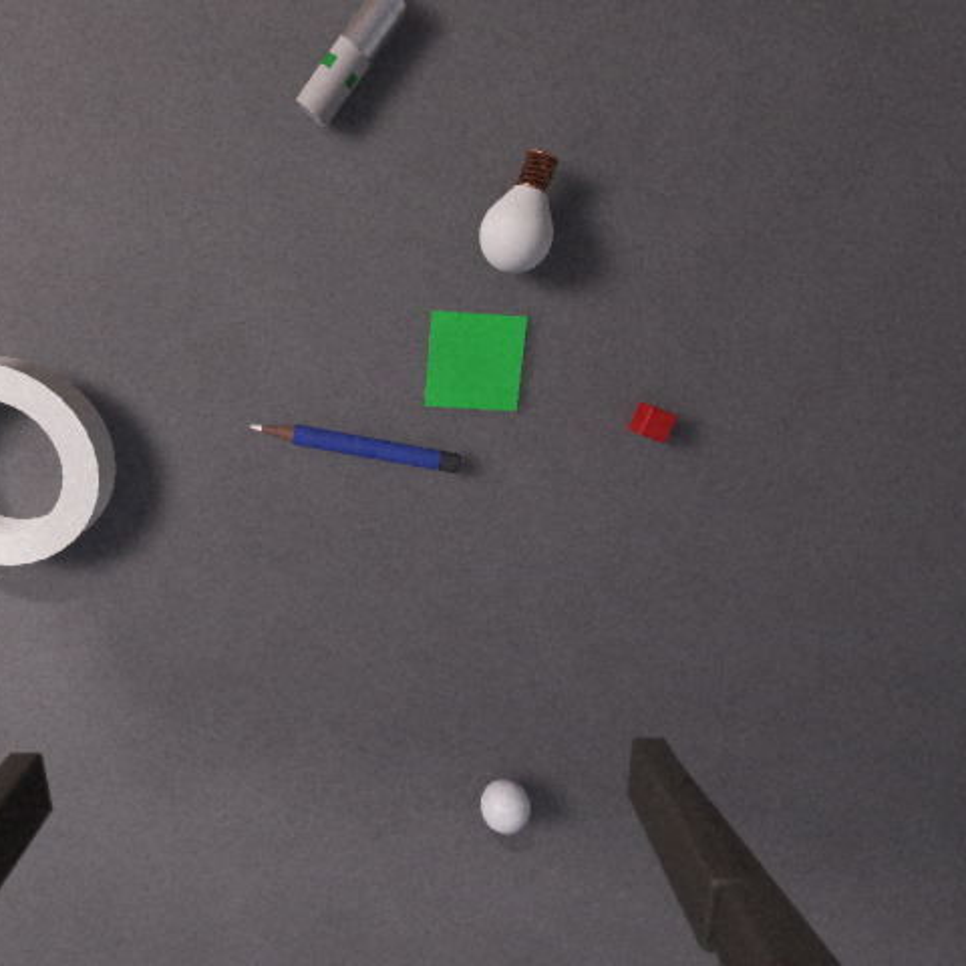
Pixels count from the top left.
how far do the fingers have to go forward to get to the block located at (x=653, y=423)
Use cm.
26.0

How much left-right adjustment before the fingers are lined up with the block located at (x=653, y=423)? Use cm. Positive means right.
+15.7

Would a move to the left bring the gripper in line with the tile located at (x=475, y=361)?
No

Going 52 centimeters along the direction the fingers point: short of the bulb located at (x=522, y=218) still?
No

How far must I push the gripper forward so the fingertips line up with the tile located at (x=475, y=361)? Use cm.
27.1

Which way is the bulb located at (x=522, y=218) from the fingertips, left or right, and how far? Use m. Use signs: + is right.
+0.073

